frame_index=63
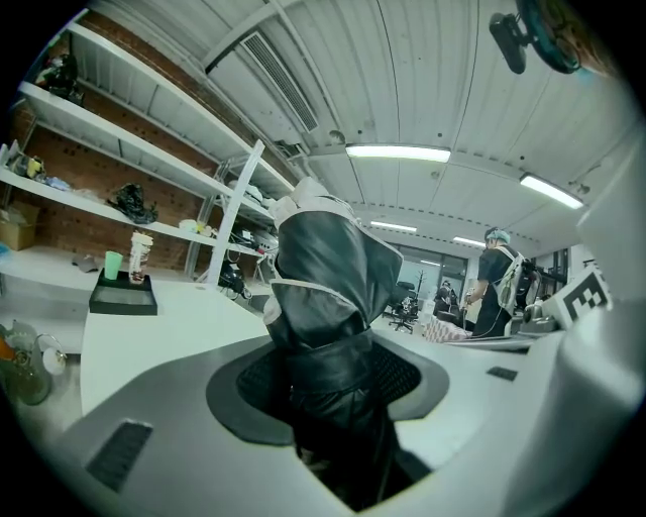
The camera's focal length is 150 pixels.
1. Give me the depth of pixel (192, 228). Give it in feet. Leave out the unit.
2.9
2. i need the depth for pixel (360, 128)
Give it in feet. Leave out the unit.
5.3
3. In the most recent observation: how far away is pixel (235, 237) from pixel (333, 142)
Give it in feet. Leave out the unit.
6.4
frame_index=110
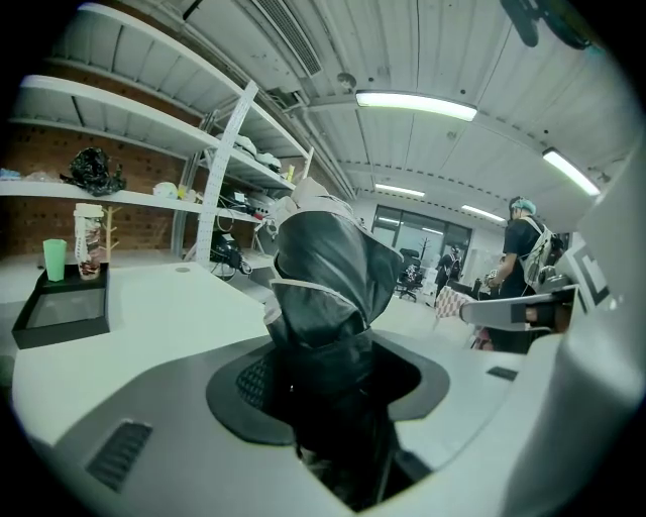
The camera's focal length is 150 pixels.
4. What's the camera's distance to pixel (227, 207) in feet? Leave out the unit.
3.3
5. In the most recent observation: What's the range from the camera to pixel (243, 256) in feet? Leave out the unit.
4.6
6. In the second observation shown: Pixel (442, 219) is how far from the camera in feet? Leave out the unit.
13.9
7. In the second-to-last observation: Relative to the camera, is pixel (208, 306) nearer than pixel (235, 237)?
Yes
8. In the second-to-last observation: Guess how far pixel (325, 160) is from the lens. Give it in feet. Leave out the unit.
8.1
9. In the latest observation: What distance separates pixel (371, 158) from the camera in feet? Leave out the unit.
9.3
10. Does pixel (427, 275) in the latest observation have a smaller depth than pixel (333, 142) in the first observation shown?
No
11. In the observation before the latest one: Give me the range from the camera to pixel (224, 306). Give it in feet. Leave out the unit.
2.0
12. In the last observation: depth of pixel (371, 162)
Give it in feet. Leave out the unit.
9.8
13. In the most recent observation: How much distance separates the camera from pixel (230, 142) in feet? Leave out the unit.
2.5
